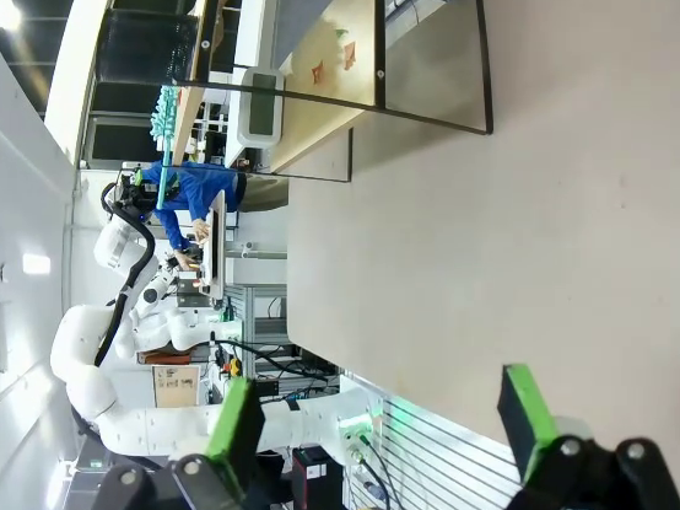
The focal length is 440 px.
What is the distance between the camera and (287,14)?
9.318 ft

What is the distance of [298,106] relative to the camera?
64.4 cm

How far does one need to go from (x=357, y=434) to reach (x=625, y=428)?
2.497 ft

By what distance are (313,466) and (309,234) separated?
61.48 inches

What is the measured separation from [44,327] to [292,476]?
332.2 centimetres

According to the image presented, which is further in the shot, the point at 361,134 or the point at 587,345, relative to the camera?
the point at 361,134

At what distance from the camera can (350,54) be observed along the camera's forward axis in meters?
0.48

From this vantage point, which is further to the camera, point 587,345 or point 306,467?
point 306,467

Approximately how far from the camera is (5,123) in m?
2.71

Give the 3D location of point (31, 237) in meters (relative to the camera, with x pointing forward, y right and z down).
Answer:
(3.578, -3.024, -0.169)

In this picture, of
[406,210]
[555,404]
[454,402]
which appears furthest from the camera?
[406,210]

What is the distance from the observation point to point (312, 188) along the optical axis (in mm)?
1051

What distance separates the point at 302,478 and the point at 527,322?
2064mm

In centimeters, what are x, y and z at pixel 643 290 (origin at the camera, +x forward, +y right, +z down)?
(30.8, 25.4, 3.0)

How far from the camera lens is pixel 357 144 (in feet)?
2.72

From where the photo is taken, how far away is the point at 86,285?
4.92 meters

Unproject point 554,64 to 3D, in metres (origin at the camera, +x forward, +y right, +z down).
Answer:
(0.395, 0.223, -0.200)

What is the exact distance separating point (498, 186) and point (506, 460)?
17.47 inches

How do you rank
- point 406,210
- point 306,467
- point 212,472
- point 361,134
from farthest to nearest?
point 306,467 > point 361,134 > point 406,210 > point 212,472

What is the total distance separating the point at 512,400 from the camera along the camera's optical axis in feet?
0.43

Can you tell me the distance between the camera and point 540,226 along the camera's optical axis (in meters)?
0.42

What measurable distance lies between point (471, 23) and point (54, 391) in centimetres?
521.6

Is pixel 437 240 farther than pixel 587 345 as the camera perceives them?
Yes
